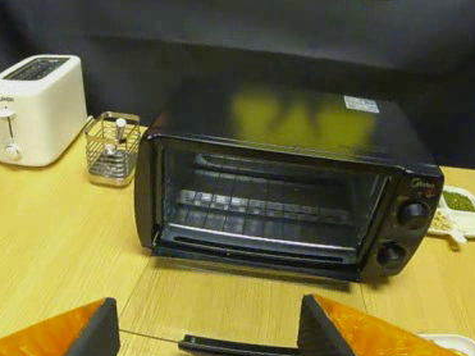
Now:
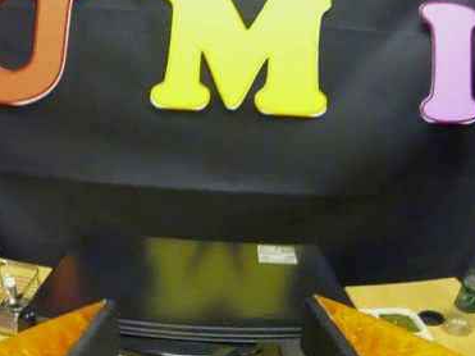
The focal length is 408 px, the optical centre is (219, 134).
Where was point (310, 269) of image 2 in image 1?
[390, 119]
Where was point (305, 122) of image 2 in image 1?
[385, 2]
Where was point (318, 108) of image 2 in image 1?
out of view
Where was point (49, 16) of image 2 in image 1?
out of view
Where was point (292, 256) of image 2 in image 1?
[374, 107]
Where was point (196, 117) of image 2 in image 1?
out of view
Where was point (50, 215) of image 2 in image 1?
[147, 74]
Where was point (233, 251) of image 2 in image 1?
[326, 96]
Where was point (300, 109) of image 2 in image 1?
out of view
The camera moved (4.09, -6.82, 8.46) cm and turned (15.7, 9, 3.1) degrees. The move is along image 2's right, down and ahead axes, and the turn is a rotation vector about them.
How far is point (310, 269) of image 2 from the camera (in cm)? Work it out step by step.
In image 1: (390, 119)
Lens distortion: too large to triangulate
Depth by eye ≈ 40.9 cm
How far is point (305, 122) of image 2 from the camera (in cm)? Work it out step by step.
In image 1: (385, 2)
Lens distortion: too large to triangulate
Depth by eye ≈ 74.9 cm
